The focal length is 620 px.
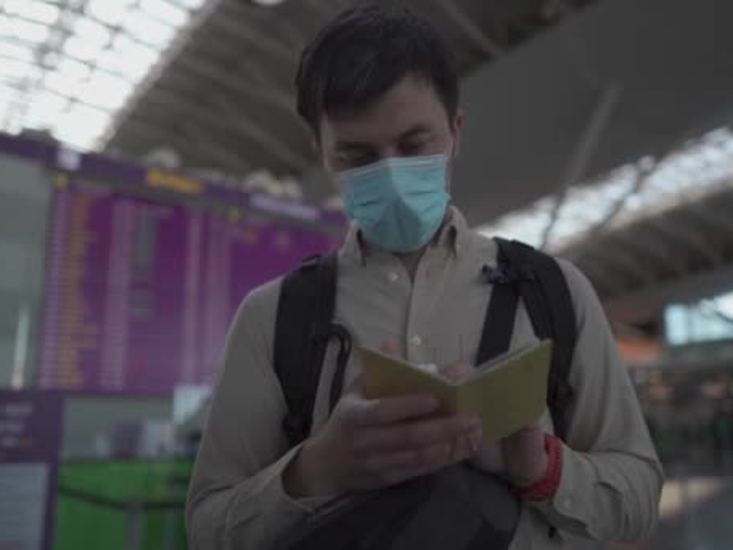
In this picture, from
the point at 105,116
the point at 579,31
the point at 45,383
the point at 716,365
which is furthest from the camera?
the point at 716,365

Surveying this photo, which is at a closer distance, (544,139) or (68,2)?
(544,139)

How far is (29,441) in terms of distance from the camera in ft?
10.4

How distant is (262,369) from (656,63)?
9544mm

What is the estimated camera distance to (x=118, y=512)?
3893mm

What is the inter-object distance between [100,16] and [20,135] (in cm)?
1130

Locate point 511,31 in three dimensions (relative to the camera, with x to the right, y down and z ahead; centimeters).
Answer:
(299, -500, 1264)

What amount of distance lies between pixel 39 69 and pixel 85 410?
16.1 meters

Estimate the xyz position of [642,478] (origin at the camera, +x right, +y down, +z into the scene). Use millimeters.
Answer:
(517, 381, 1139)

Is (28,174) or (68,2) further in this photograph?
(68,2)

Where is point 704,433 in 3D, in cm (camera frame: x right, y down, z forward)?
(982, 460, 1753)

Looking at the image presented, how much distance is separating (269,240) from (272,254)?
0.17m

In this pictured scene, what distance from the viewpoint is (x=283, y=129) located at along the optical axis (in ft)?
62.7

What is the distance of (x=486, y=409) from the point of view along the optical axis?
841mm

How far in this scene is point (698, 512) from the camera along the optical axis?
7.16 m

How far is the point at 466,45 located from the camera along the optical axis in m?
13.4

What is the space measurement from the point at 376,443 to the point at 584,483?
1.42ft

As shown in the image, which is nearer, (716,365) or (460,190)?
(460,190)

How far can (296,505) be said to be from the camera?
101 cm

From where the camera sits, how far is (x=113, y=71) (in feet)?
57.6

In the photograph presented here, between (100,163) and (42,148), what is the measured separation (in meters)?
0.50

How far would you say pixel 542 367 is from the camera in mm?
839

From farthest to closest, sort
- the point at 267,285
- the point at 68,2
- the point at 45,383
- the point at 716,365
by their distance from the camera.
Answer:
the point at 716,365 → the point at 68,2 → the point at 45,383 → the point at 267,285
